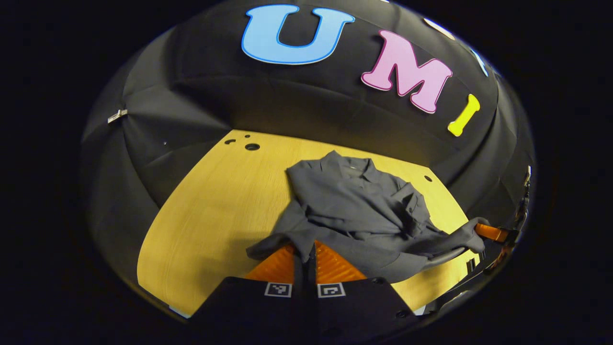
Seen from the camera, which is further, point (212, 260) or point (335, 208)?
point (335, 208)

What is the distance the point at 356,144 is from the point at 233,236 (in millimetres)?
589

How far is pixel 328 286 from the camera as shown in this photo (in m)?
0.063

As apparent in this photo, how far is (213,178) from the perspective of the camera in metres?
0.356

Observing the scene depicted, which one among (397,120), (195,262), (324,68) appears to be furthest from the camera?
(397,120)

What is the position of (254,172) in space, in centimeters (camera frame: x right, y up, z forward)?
(-14.5, 1.3, 41.1)

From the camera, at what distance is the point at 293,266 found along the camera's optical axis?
9.2 cm

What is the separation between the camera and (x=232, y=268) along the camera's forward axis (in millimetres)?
192

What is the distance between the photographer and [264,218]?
0.297 metres

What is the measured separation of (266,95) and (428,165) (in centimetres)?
90.7

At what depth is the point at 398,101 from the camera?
0.420 meters

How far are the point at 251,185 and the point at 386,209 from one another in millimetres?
328

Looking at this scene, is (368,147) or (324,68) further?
(368,147)

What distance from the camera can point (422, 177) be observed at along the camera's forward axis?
1.951 feet

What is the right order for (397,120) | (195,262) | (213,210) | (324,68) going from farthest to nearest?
1. (397,120)
2. (324,68)
3. (213,210)
4. (195,262)

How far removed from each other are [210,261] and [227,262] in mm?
32

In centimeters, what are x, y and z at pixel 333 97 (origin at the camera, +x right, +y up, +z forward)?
(9.0, 30.0, 44.4)

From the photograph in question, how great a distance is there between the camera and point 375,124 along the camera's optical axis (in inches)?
20.56

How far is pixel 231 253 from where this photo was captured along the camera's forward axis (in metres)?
0.216

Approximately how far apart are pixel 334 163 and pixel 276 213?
11.39 inches

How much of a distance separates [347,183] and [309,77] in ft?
1.242

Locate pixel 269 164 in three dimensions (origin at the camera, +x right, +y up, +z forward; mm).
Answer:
(-109, 40, 452)

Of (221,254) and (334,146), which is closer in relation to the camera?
(221,254)
